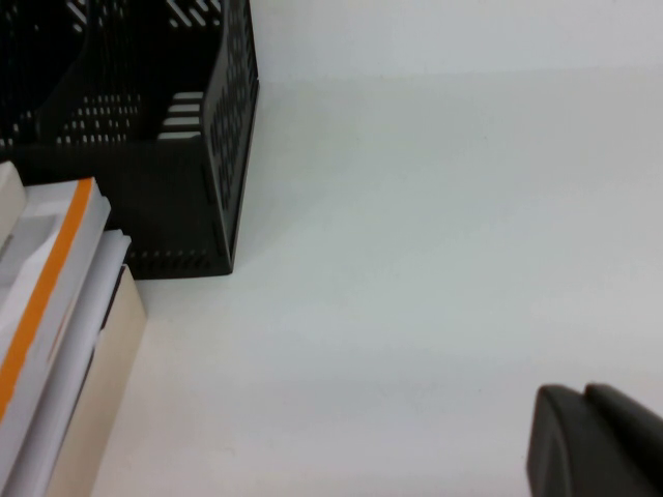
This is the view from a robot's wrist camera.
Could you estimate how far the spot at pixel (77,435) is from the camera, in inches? 10.5 in
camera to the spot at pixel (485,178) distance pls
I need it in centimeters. 44.8 cm
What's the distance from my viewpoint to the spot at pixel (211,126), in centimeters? 34.3 cm
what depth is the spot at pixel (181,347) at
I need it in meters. 0.337 m
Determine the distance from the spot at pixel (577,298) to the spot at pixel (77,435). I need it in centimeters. 26.5 cm
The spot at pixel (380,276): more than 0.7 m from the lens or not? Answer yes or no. no
